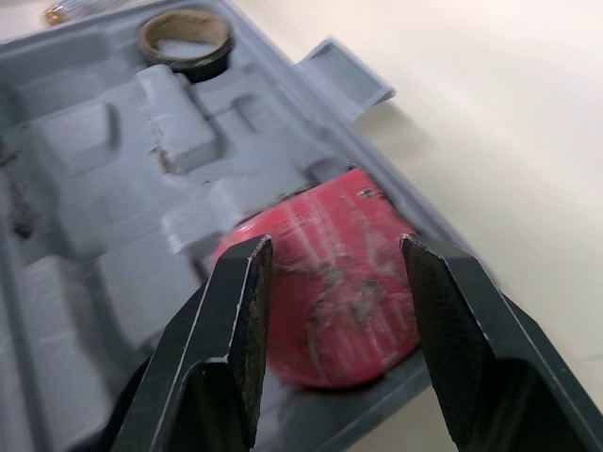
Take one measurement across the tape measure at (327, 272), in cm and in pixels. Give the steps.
True size ≈ 5.8 cm
Edges: (287, 200), (383, 373)
Size in the image = sqrt((383 - 287)^2 + (373 - 200)^2) = 198 px
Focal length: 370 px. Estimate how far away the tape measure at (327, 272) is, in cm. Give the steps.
Depth = focal length * true size / size in the image = 370 * 5.8 / 198 = 10.8 cm
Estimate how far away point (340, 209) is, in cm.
11.7
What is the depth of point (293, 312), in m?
0.097
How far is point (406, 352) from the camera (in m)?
0.092
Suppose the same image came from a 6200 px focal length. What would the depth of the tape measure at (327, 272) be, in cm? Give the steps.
Depth = focal length * true size / size in the image = 6200 * 5.8 / 198 = 181.6 cm
